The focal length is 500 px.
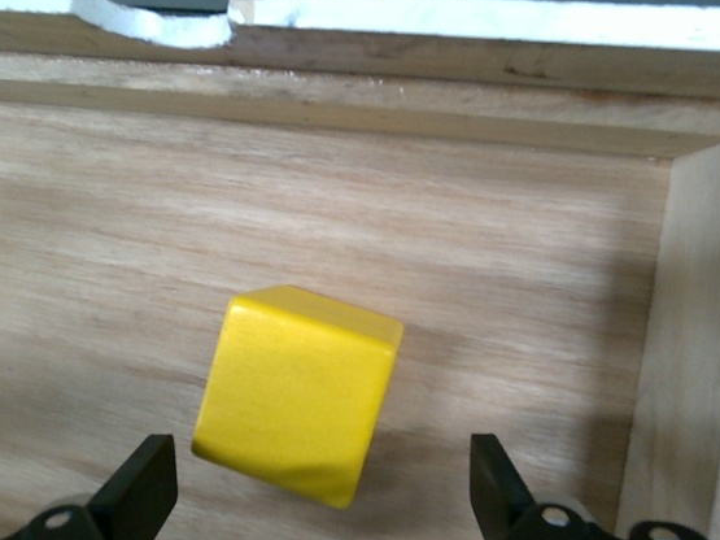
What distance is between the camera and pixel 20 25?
13.1 centimetres

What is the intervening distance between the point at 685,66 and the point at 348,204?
0.109 metres

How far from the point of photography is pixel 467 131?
0.547 ft

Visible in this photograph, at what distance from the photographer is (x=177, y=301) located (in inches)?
7.87

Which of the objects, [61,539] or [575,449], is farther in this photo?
[575,449]

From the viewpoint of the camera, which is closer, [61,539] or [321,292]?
[61,539]

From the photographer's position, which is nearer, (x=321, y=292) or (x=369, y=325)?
(x=369, y=325)

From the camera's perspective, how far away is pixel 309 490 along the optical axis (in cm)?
13.8

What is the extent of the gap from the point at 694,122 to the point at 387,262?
10.2cm

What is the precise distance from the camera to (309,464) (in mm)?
138

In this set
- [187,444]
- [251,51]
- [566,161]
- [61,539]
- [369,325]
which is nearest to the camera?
[61,539]

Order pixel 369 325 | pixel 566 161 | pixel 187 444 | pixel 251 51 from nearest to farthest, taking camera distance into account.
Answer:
pixel 251 51
pixel 369 325
pixel 566 161
pixel 187 444

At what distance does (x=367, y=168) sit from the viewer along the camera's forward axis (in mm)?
186

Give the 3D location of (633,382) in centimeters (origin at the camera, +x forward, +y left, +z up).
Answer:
(18.3, -9.9, -4.1)

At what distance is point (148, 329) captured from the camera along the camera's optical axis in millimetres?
202

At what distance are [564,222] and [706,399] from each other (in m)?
0.070

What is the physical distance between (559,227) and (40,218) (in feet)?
0.672

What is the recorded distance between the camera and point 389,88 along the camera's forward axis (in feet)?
0.470

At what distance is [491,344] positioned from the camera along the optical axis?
0.187 meters

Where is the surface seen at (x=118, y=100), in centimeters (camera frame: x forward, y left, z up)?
(17.3, 8.5, 5.9)

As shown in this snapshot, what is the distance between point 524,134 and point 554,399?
9.7 centimetres

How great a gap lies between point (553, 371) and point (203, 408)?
0.406 feet

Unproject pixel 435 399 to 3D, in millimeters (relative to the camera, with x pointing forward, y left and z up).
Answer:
(192, -29, -49)
